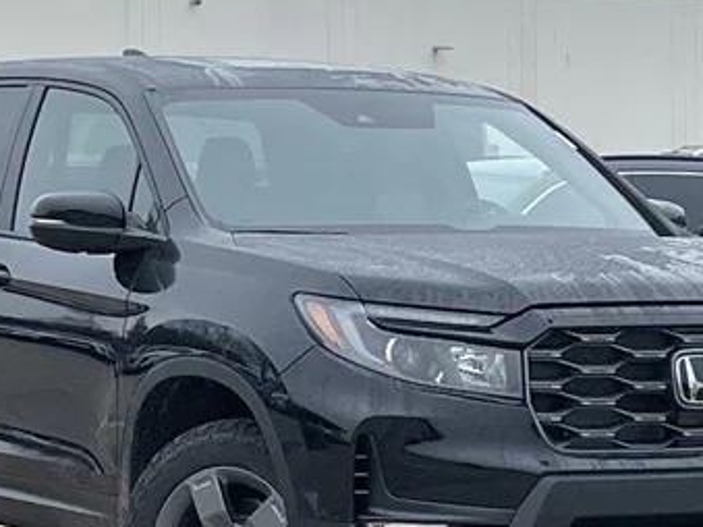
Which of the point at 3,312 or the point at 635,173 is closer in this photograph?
the point at 3,312

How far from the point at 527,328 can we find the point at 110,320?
1.48 meters

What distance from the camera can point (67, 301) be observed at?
27.0ft

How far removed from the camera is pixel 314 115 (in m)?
8.60

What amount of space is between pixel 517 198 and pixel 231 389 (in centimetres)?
160

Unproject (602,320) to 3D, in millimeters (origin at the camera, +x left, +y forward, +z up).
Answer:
(-680, 7202, -154)

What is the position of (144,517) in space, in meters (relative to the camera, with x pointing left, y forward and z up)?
(0.60, 7.66, -0.73)

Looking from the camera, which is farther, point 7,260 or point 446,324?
point 7,260

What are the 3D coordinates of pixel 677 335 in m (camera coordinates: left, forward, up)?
(-0.89, 7.29, -0.20)

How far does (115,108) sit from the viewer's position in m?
8.56

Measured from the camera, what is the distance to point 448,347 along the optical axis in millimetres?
7117

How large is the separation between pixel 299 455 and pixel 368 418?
242 mm

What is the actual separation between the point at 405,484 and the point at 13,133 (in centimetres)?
261

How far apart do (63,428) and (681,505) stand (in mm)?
2095

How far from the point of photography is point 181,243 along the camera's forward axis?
7.91 m

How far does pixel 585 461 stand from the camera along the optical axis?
23.2 feet

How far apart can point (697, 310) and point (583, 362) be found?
39 cm

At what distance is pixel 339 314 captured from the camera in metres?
7.23

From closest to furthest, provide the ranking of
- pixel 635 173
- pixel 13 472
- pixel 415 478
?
pixel 415 478
pixel 13 472
pixel 635 173

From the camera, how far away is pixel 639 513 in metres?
7.07

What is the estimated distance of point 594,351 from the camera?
720cm

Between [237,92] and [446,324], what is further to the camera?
[237,92]

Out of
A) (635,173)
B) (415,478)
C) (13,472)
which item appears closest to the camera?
(415,478)
